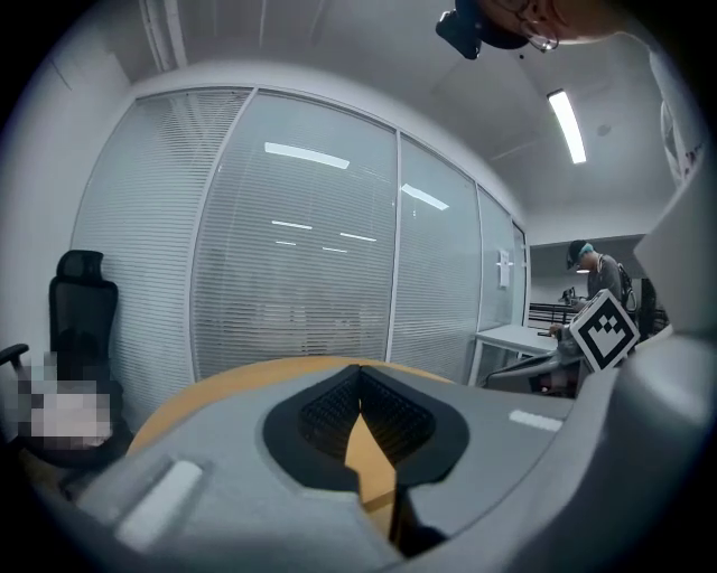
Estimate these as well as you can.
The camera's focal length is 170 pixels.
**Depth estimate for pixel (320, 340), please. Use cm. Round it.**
86 cm

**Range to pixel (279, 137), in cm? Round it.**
74 cm

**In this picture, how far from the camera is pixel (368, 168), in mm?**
979 mm

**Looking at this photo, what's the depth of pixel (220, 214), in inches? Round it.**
26 in

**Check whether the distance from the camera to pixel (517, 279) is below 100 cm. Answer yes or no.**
no

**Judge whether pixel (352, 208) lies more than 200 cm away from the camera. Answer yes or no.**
no

